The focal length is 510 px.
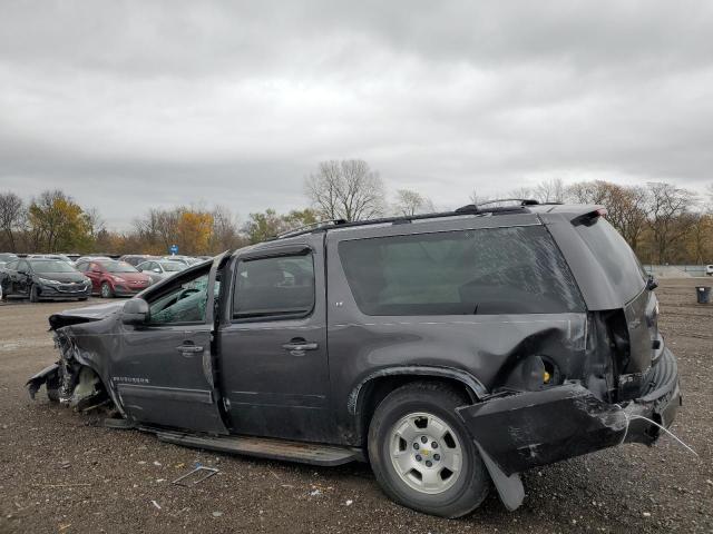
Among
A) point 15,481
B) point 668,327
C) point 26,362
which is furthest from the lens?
point 668,327

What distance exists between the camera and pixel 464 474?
3.01 meters

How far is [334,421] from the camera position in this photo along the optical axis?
352 centimetres

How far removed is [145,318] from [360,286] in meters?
2.05

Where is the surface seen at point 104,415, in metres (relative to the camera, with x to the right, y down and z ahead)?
(-2.58, 1.52, 5.23)

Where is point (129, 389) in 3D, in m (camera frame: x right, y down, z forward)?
(-2.02, 1.10, 4.56)

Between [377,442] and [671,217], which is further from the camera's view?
[671,217]

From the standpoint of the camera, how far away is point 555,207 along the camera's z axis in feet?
10.7

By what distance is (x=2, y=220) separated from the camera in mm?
65438

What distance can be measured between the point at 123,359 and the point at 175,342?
75 cm

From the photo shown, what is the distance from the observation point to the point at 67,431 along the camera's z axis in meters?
4.83

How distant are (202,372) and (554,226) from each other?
280cm

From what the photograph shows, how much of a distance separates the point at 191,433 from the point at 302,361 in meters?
1.49

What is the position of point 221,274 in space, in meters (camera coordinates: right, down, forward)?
(-1.12, 0.06, 4.22)

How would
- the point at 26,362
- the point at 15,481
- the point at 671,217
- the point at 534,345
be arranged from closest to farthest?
1. the point at 534,345
2. the point at 15,481
3. the point at 26,362
4. the point at 671,217

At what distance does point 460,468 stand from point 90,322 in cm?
380

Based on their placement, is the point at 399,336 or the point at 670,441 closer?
the point at 399,336

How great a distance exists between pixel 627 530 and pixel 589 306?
1.34 m

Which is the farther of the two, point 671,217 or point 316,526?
point 671,217

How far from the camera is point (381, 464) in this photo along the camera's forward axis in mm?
3287

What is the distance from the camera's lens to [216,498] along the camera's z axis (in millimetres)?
3445

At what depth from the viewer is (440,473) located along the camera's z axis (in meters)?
3.12

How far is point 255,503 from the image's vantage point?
3.38m
